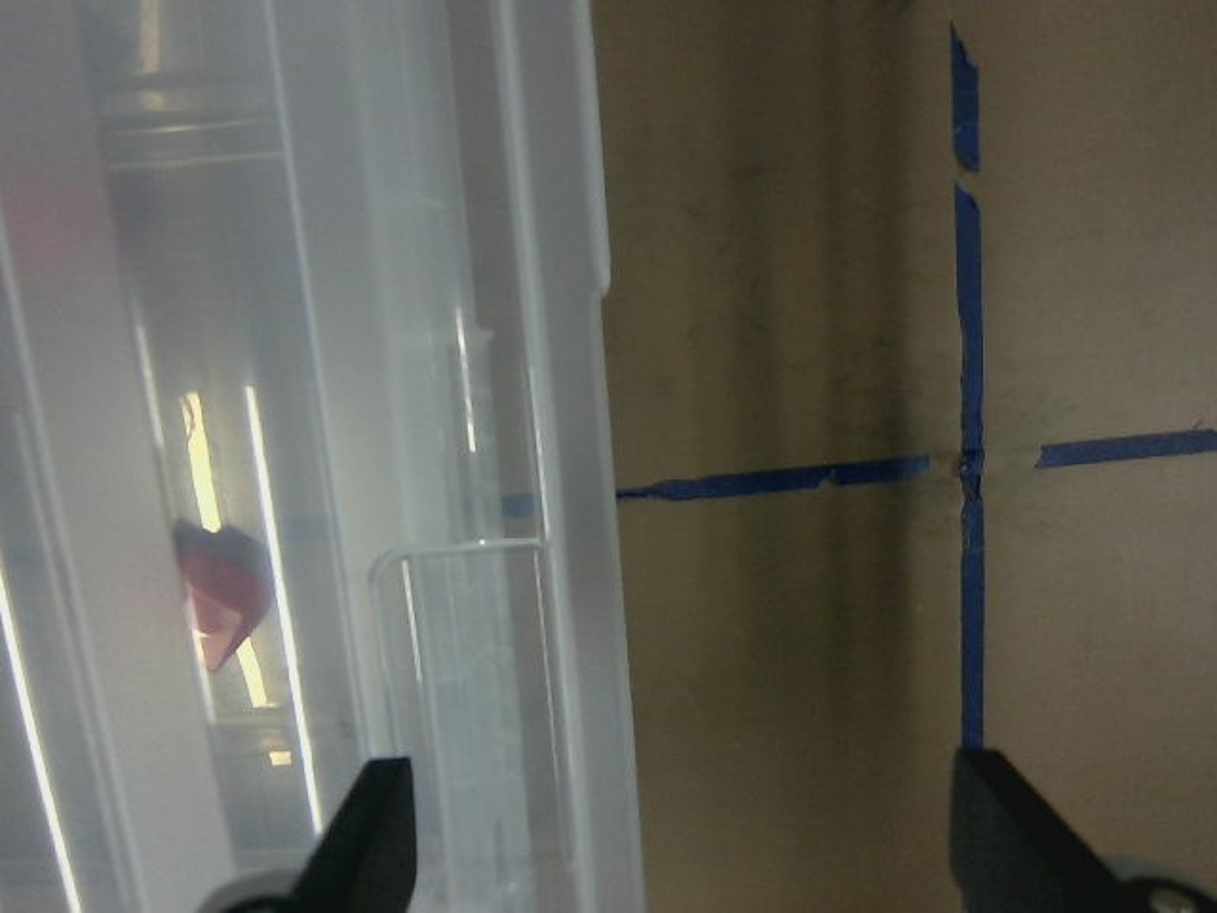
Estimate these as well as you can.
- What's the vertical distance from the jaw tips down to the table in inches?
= 8.7
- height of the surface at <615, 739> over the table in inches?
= 7.6
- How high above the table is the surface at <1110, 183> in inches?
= 0.0
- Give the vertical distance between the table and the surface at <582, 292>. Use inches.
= 7.4
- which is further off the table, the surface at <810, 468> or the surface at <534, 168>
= surface at <534, 168>
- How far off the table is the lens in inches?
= 14.4
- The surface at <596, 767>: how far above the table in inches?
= 7.6
